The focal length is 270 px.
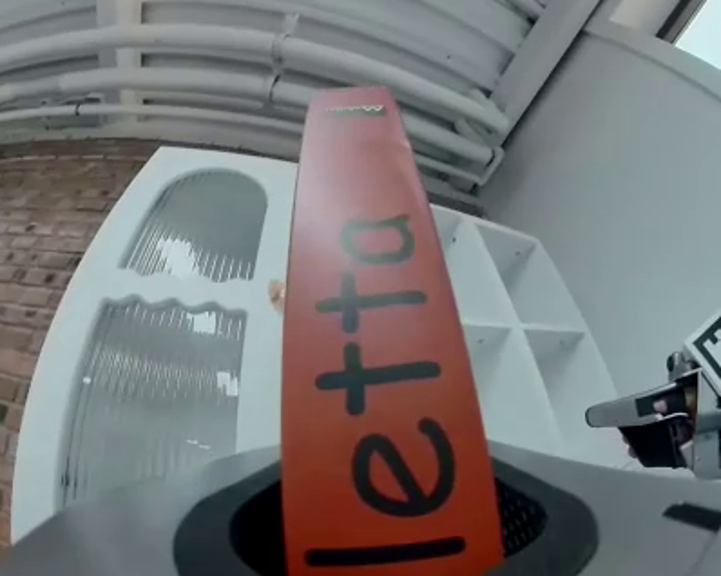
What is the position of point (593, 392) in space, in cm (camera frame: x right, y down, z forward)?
(56.1, 24.6, 50.0)

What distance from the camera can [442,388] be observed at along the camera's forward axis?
2.75 inches

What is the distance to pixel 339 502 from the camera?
0.057 metres

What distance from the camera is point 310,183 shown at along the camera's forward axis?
0.107 meters

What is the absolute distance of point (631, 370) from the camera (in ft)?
2.171

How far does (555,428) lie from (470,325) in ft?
0.766

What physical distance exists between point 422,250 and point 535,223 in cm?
135.8

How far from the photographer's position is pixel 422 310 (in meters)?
0.081

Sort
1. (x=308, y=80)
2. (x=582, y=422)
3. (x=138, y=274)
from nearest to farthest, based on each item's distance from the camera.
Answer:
(x=138, y=274), (x=582, y=422), (x=308, y=80)

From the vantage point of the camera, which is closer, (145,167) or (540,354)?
(145,167)

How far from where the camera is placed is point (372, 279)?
8.7 centimetres

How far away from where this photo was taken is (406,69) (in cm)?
117.4

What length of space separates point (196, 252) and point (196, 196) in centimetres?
13.0

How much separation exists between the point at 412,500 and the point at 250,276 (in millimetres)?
333

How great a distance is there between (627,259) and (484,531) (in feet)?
3.805

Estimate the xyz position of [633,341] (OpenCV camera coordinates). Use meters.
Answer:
(0.939, 0.169, 0.675)

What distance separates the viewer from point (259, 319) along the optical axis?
309 millimetres

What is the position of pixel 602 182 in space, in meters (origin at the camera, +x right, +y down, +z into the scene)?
(0.954, -0.450, 0.833)

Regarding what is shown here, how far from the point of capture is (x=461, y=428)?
0.065 metres

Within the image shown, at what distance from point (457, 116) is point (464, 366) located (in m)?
1.705

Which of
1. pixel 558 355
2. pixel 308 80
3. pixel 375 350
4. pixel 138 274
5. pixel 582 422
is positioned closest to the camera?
pixel 375 350

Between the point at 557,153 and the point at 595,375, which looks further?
the point at 557,153

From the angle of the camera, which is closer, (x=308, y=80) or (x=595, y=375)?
(x=595, y=375)
